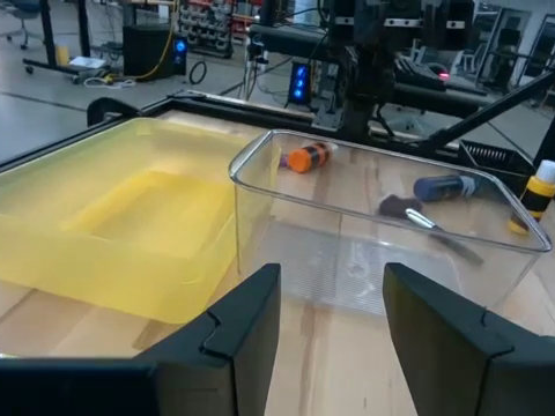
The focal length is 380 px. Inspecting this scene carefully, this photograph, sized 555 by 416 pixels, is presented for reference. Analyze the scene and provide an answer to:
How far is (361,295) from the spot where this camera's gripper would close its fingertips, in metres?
0.22

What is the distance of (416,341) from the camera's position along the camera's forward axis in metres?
0.08

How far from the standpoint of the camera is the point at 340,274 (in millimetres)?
304

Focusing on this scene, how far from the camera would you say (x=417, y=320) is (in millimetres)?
82

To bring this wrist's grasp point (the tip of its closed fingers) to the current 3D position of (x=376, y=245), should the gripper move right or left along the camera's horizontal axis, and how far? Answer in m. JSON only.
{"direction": "right", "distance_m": 0.058}

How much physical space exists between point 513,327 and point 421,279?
27mm

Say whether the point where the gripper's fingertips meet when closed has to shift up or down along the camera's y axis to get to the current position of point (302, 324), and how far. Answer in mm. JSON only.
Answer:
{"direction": "down", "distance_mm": 72}

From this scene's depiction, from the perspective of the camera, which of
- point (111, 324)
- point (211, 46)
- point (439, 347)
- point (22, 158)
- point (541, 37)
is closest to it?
point (439, 347)

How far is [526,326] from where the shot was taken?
12.69 inches

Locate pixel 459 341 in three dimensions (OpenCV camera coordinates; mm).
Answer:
(33, 24, 64)

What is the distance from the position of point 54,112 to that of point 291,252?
3.50 meters

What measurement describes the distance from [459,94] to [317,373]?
3.596 feet

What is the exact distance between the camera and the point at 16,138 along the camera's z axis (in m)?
2.65

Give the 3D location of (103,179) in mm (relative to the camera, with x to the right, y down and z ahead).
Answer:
(-192, -31, 427)

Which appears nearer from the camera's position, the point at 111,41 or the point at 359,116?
the point at 359,116

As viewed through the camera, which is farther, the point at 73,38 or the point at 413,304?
the point at 73,38

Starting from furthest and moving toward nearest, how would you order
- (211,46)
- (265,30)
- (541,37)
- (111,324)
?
(211,46) → (541,37) → (265,30) → (111,324)

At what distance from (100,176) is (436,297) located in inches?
16.30

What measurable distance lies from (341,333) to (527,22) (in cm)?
581.2

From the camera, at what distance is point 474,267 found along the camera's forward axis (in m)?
0.27

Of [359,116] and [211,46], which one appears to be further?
[211,46]

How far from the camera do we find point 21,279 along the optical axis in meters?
0.29

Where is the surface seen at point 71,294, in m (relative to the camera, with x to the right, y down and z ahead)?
(-0.154, 0.065, 0.289)

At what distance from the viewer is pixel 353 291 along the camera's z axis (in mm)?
311

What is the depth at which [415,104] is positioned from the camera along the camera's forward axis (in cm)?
111.3

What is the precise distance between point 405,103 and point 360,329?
0.98 m

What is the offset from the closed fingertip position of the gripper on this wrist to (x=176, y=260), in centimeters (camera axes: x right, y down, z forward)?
(-8.4, 1.5, 14.4)
